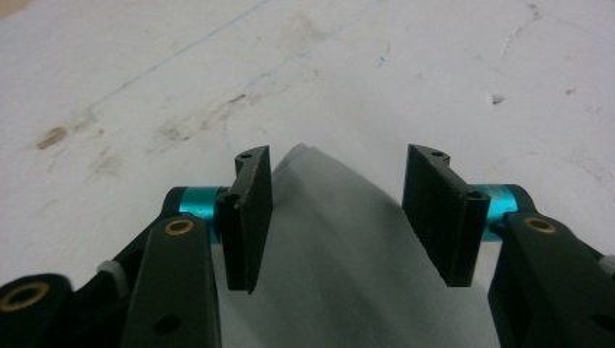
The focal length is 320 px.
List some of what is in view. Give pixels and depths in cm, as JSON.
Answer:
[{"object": "white mat", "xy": [145, 80], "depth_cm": 18.5}]

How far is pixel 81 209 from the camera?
15.1 centimetres

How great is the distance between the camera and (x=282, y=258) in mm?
127

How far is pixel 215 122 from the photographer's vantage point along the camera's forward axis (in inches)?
6.43

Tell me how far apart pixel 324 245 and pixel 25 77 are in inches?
8.72

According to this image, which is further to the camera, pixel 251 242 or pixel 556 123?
pixel 556 123

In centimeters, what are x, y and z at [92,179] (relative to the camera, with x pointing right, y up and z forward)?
(-10.9, -0.2, 15.9)

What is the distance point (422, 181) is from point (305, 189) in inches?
1.91

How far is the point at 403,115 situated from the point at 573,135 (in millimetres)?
70

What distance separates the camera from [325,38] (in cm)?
17.9

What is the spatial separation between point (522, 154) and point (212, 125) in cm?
14.4

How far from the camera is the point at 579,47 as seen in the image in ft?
0.499

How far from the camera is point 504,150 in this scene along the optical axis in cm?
13.5

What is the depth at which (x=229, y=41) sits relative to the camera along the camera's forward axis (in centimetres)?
19.0

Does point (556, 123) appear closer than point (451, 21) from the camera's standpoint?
Yes

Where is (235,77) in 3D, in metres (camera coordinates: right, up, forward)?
(-0.039, 0.054, 0.175)

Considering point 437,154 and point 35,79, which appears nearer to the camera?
point 437,154

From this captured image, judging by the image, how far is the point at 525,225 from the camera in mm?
70
